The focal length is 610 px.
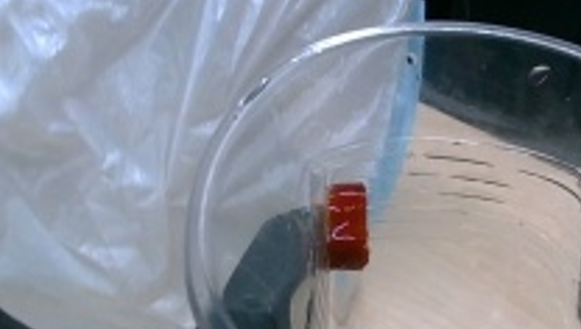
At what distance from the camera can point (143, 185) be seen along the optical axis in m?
0.237

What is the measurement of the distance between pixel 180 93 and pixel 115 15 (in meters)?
0.032

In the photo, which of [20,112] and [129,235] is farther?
[129,235]

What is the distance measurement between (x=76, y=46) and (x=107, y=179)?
0.049 metres

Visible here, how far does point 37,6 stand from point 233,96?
0.067 m

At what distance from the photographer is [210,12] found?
22.8cm

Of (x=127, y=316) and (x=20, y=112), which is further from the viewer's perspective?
(x=127, y=316)

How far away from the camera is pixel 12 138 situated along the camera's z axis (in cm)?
23.0

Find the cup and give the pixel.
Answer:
(509, 224)

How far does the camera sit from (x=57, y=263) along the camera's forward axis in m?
0.261

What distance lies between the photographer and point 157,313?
268 millimetres

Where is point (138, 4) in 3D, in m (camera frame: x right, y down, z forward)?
(-0.049, -0.053, 0.219)

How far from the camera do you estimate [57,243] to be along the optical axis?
25.7 centimetres

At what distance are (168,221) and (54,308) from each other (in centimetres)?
8.2

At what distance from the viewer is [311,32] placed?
0.255 m

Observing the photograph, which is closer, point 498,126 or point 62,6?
point 498,126

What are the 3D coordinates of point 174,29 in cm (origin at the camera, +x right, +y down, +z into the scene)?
(-3.8, -4.6, 22.4)

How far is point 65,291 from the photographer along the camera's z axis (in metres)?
0.269
